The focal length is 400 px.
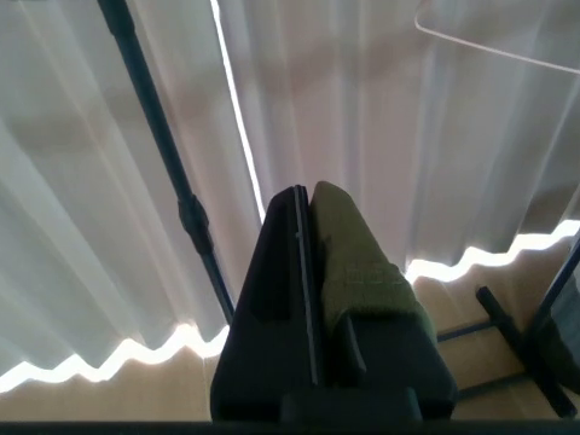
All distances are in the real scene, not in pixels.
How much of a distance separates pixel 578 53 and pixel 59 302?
4.441 ft

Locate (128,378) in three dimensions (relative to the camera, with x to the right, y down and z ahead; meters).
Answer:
(-0.494, 0.493, 1.177)

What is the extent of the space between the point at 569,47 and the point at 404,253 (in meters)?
0.615

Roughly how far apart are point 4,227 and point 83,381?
0.620 metres

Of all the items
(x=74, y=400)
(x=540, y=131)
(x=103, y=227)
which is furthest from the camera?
(x=74, y=400)

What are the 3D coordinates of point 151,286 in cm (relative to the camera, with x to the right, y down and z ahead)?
(-37.0, 18.4, 103.3)

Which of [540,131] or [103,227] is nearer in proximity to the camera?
[103,227]

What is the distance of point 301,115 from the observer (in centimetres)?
79.1

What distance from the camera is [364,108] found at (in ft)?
2.678

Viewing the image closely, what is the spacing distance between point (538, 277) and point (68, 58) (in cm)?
137.8

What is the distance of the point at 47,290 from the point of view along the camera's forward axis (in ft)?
3.135

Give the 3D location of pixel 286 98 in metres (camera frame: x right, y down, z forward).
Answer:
(-0.007, -0.232, 0.760)

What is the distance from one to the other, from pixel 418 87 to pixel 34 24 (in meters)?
0.681

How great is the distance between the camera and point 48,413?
1130mm

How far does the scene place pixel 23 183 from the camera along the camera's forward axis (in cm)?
73.6

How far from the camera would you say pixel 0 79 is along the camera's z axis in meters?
0.599

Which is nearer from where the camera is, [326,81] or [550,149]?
[326,81]

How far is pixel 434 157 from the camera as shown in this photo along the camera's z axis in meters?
0.964

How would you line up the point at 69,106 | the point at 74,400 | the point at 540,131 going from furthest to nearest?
the point at 74,400
the point at 540,131
the point at 69,106

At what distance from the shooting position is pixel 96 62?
0.618 m

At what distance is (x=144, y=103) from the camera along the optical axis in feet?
1.200

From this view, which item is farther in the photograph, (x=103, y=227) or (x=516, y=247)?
(x=516, y=247)

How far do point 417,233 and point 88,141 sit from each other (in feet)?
2.870
